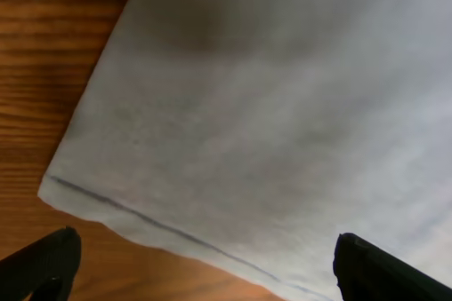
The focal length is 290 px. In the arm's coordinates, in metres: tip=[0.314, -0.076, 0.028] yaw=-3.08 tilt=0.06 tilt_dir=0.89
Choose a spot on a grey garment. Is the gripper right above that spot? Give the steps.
Grey garment: pixel (280, 128)
Going straight down, the gripper lands at: (210, 175)
Offset right in the picture ≈ 0.028 m
Offset up in the picture ≈ 0.025 m
Picture right, in the arm's axes = (cos(yaw), sin(yaw)) = (cos(-3.08), sin(-3.08)) = (-0.998, -0.062)
Picture up, in the arm's axes = (-sin(yaw), cos(yaw)) = (0.062, -0.998)
Move = offset right × picture right + offset up × picture up = 0.028 × (-0.998, -0.062) + 0.025 × (0.062, -0.998) = (-0.026, -0.027) m
Target = tip + move = (0.314, -0.076) + (-0.026, -0.027) = (0.288, -0.103) m
Length of the move = √((-0.026)² + (-0.027)²) = 0.037 m
Lined up (within 0.02 m)? 0.037 ≥ 0.02, so no
